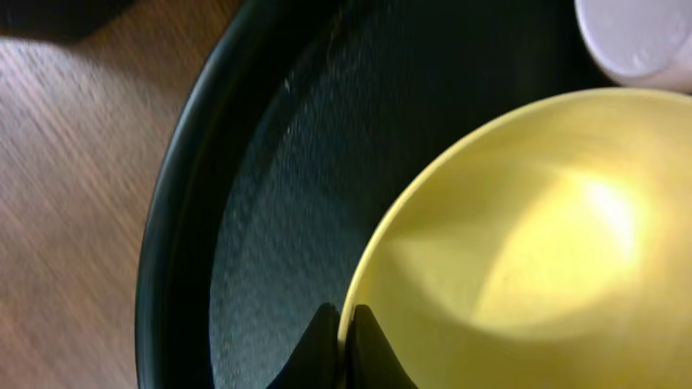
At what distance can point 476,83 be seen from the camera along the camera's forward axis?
11.6 centimetres

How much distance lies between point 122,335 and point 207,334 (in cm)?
3.5

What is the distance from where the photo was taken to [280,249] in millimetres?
123

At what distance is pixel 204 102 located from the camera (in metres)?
0.096

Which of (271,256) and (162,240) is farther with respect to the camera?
(271,256)

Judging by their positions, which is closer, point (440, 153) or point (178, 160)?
point (178, 160)

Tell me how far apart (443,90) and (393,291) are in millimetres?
68

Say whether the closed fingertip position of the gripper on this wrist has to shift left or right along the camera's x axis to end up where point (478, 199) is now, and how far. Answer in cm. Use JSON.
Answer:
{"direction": "right", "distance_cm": 4.4}

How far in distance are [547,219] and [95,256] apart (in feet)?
0.521

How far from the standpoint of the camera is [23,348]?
0.434ft

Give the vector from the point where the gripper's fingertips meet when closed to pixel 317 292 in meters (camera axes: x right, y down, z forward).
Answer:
(-0.009, 0.001, 0.031)

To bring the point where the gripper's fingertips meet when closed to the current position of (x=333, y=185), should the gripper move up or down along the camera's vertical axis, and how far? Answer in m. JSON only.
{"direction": "up", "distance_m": 0.038}

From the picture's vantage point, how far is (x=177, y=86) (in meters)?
0.117

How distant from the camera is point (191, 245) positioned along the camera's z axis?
0.110 meters

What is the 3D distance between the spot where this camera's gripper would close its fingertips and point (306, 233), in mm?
37

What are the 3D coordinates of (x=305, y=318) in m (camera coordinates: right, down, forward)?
(-0.014, 0.045, 0.128)

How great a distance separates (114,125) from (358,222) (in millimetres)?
90

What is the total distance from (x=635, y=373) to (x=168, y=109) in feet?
0.585

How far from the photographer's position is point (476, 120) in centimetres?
11.8

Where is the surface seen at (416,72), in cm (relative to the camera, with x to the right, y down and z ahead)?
(2.4, -4.0, 11.5)

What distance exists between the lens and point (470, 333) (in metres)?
0.120

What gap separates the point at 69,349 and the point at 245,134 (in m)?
0.110

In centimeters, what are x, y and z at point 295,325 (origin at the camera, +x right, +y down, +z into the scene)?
(-1.7, 4.8, 12.8)

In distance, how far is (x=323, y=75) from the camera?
0.374 ft

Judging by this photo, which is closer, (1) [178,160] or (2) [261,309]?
(1) [178,160]
